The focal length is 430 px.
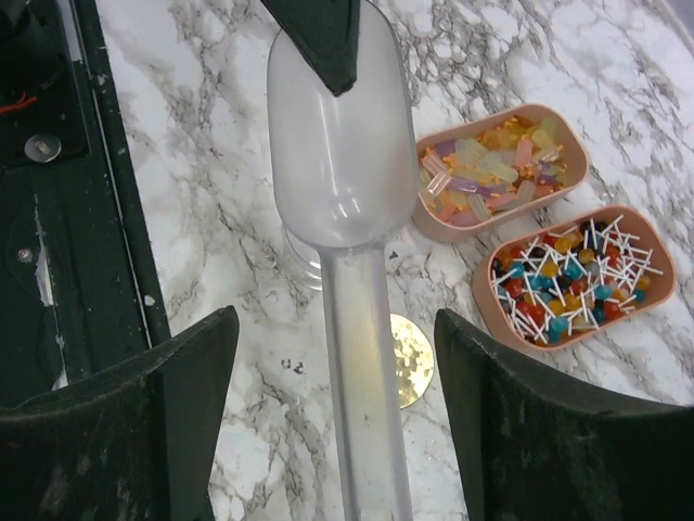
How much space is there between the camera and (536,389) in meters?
0.079

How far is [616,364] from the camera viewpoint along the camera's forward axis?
0.406 m

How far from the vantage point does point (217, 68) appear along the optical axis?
0.444m

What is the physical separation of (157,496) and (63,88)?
0.448 metres

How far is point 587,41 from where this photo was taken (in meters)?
0.539

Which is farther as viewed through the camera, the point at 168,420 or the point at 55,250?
the point at 55,250

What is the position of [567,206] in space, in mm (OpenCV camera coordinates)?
(234, -61, 455)

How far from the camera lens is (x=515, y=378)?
0.281 ft

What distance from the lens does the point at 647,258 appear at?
412mm

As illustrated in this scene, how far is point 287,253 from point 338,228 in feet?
0.778

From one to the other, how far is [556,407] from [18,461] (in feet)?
0.246

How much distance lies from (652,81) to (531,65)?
16.5cm

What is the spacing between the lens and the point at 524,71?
50.7cm

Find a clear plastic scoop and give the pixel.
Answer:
[342, 163]

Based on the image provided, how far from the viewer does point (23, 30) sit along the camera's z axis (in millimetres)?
350

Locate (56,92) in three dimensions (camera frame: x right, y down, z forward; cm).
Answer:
(-28.0, -16.3, 40.1)

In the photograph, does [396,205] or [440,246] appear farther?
[440,246]
